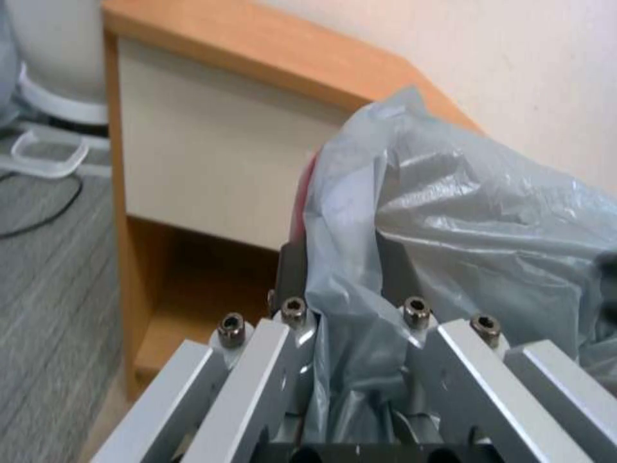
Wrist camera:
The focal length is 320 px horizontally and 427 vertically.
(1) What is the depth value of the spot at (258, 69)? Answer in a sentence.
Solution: The scene depth at the spot at (258, 69) is 10.9 in.
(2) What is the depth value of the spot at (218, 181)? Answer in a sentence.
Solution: The scene depth at the spot at (218, 181) is 13.4 in.
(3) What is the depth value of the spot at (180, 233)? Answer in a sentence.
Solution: The scene depth at the spot at (180, 233) is 25.7 in.
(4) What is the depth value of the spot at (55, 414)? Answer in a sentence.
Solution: The scene depth at the spot at (55, 414) is 18.0 in.
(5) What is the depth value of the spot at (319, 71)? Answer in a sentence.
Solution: The scene depth at the spot at (319, 71) is 12.0 in.
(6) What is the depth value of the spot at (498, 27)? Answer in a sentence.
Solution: The scene depth at the spot at (498, 27) is 24.3 in.
